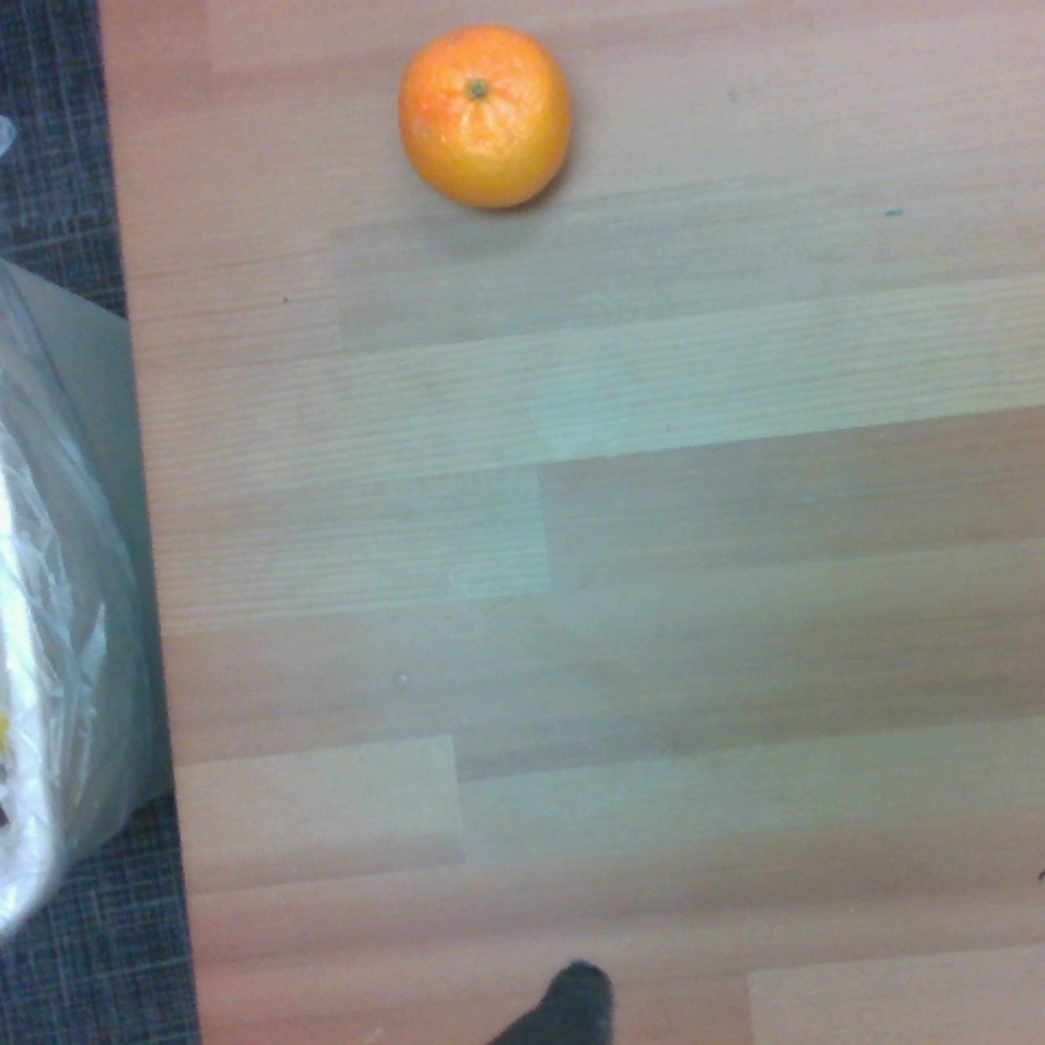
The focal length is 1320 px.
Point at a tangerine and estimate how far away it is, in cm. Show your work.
Pixel: (484, 114)
Edges: (399, 116), (569, 116)
Apparent span = 569 - 399 = 170 px
Real span ~ 5.3 cm
Depth = focal length * real span / apparent span = 1320 * 5.3 / 170 = 41.2 cm
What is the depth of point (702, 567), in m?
0.432
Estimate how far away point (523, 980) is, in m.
0.429
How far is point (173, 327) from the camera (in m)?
0.440
